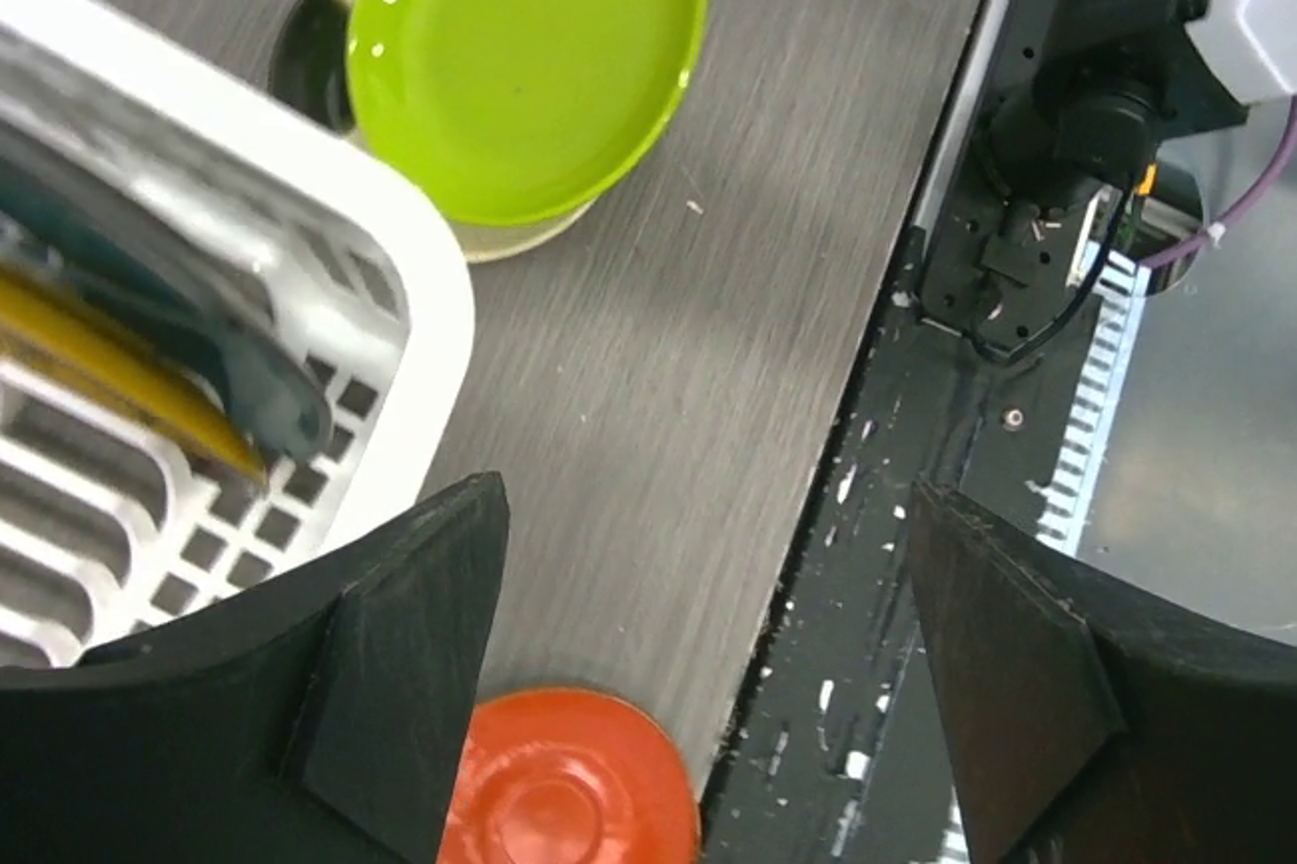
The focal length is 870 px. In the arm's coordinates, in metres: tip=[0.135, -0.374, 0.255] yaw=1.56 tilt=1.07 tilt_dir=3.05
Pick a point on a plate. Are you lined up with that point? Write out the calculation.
Plate: pixel (527, 20)
Spot straight below the gripper: (621, 531)
Gap right in the image ≈ -0.044 m
Gap up in the image ≈ 0.187 m
Image right, in the arm's axes = (cos(yaw), sin(yaw)) = (cos(1.56), sin(1.56)) = (0.011, 1.000)
Image up, in the arm's axes = (-sin(yaw), cos(yaw)) = (-1.000, 0.011)
Move = gap right * image right + gap up * image up = -0.044 * (0.011, 1.000) + 0.187 * (-1.000, 0.011) = (-0.187, -0.042) m
New position = tip + move = (0.135, -0.374) + (-0.187, -0.042) = (-0.052, -0.416) m
Length of the move = sqrt((-0.187)^2 + (-0.042)^2) = 0.192 m
Lined up (within 0.02 m)? 0.192 >= 0.02, so no
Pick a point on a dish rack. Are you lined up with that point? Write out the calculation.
Dish rack: pixel (56, 535)
Spot straight below the gripper: (621, 531)
Gap right in the image ≈ -0.220 m
Gap up in the image ≈ -0.003 m
Image right, in the arm's axes = (cos(yaw), sin(yaw)) = (cos(1.56), sin(1.56)) = (0.011, 1.000)
Image up, in the arm's axes = (-sin(yaw), cos(yaw)) = (-1.000, 0.011)
Move = gap right * image right + gap up * image up = -0.220 * (0.011, 1.000) + (-0.003) * (-1.000, 0.011) = (0.001, -0.220) m
New position = tip + move = (0.135, -0.374) + (0.001, -0.220) = (0.136, -0.594) m
Length of the move = sqrt(0.001^2 + (-0.220)^2) = 0.220 m
Lined up (within 0.02 m)? 0.220 >= 0.02, so no
